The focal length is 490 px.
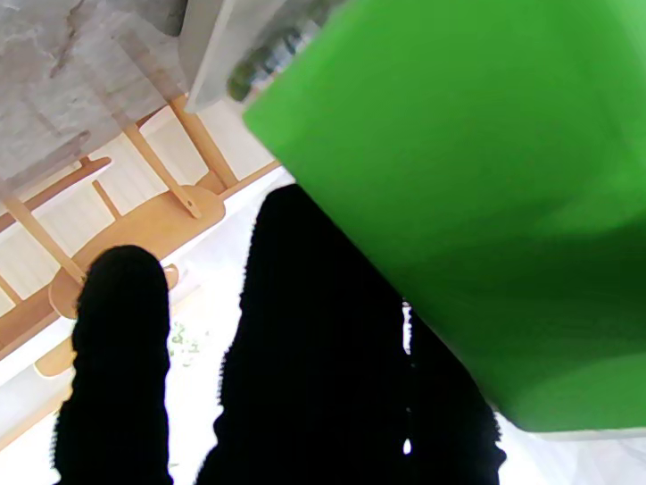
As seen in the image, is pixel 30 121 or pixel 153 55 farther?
pixel 153 55

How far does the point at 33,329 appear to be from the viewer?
439mm

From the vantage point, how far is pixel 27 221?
1.514 feet

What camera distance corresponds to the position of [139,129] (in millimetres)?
497

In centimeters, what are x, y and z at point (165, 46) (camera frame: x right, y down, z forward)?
(-11.3, -14.1, 36.8)

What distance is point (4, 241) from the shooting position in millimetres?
455

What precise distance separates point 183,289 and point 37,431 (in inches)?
6.67

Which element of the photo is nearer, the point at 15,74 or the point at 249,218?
the point at 15,74

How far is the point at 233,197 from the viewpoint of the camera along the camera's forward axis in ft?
1.616

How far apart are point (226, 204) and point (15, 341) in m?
0.219

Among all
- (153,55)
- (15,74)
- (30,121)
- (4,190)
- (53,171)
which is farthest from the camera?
(53,171)

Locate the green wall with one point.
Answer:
(533,214)

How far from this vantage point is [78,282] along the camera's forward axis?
455 mm

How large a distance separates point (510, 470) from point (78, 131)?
51.1cm

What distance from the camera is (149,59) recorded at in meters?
0.369

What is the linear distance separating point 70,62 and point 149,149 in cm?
19.8

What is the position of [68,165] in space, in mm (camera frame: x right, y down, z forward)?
(-236, -71, 472)

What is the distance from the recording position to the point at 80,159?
479 mm
